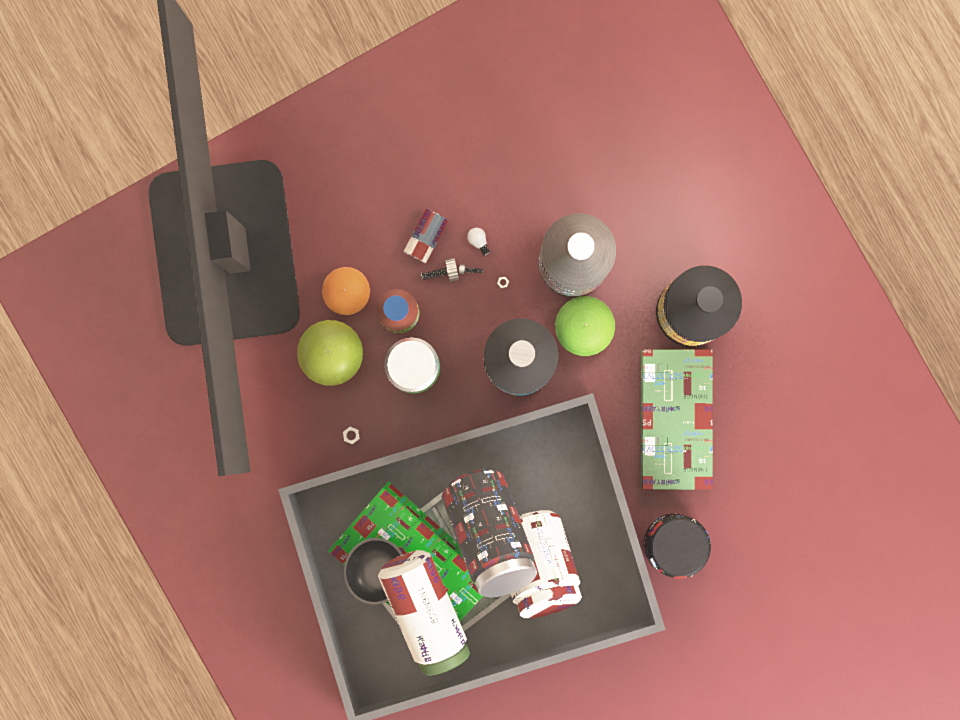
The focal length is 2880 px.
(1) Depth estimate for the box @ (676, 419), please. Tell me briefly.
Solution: I'd estimate 11.8 ft.
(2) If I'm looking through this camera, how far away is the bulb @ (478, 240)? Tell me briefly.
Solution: It's roughly 11.8 ft from the lens.
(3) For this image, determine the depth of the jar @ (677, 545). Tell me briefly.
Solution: The jar @ (677, 545) sits about 11.5 ft away.
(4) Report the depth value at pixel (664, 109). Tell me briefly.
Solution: Looks like 11.9 ft.
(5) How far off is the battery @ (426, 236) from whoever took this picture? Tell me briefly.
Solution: Depth: 11.8 ft.
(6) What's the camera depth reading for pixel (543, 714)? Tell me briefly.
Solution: I'd say 11.8 ft.
